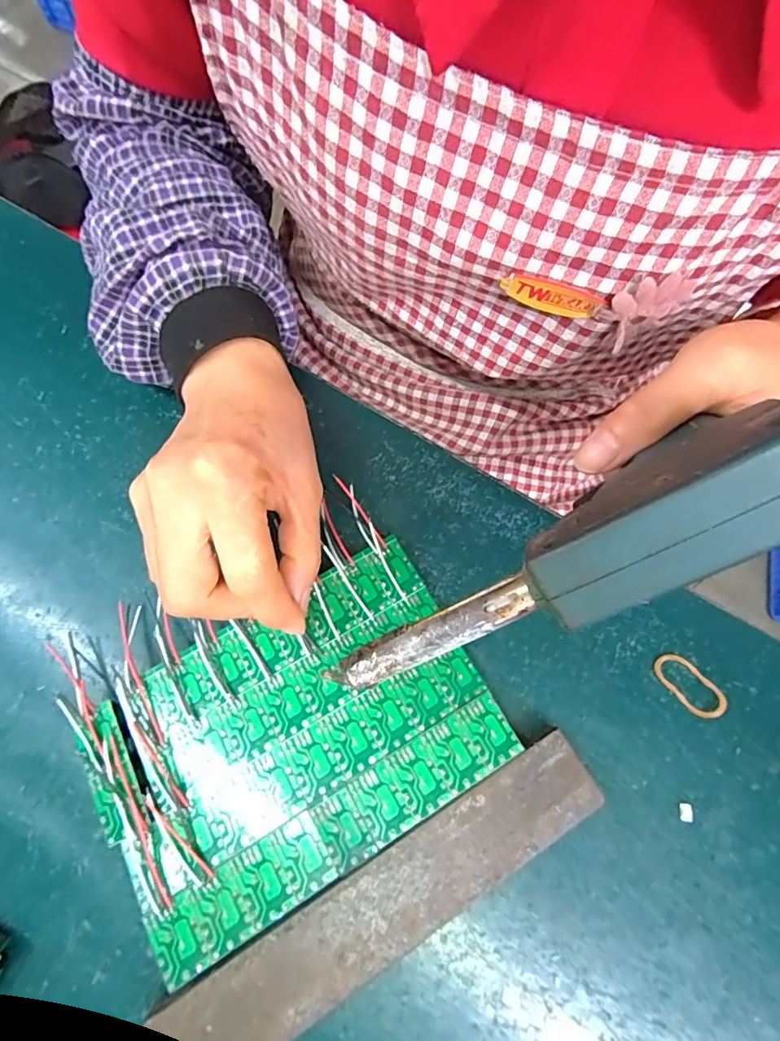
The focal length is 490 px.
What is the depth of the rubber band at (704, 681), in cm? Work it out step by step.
Edges: (659, 656), (721, 717)
Physical span: about 4.3 cm
Apparent span = sqrt((721 - 659)^2 + (717 - 656)^2) = 87 px
Depth = focal length * physical span / apparent span = 490 * 4.3 / 87 = 24.2 cm
